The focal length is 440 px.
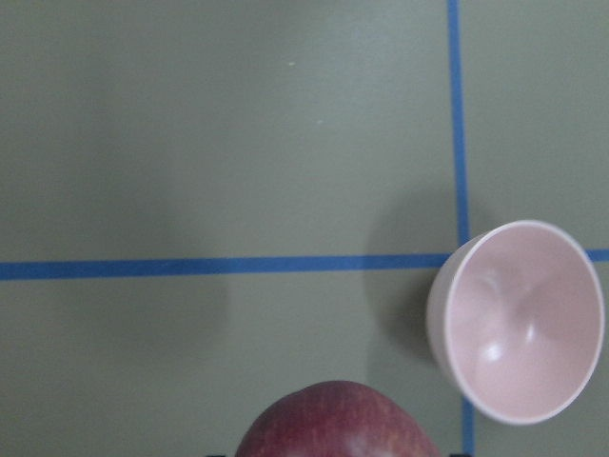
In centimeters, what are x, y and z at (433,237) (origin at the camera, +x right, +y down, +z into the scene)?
(9.0, 0.5, 30.8)

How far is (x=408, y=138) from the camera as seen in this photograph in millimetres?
311

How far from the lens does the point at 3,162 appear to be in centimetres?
25.0

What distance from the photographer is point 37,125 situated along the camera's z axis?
25.6 centimetres

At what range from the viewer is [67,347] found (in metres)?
0.25

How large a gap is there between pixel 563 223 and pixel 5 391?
0.39 meters

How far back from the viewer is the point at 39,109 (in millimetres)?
257

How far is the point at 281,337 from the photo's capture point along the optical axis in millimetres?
275

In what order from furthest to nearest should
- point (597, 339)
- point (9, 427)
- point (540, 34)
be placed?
1. point (540, 34)
2. point (597, 339)
3. point (9, 427)

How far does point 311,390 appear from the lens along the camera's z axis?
155mm

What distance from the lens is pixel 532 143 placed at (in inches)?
13.20

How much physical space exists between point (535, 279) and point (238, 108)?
0.23 meters

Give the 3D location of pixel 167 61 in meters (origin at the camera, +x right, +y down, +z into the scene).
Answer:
(-0.086, -0.106, 0.277)

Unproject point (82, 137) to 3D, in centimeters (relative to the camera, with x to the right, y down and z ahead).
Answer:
(-13.2, -5.5, 26.1)

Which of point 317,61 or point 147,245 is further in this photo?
point 317,61

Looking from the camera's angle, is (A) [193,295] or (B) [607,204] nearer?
(A) [193,295]

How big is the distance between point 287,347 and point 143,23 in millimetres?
222

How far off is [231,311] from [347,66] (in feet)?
0.60

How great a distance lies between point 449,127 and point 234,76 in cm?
15.6

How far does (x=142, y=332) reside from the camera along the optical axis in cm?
25.9

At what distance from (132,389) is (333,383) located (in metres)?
0.15

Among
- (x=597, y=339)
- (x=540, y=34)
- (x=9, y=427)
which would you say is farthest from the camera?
(x=540, y=34)

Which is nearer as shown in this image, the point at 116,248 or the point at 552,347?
the point at 116,248
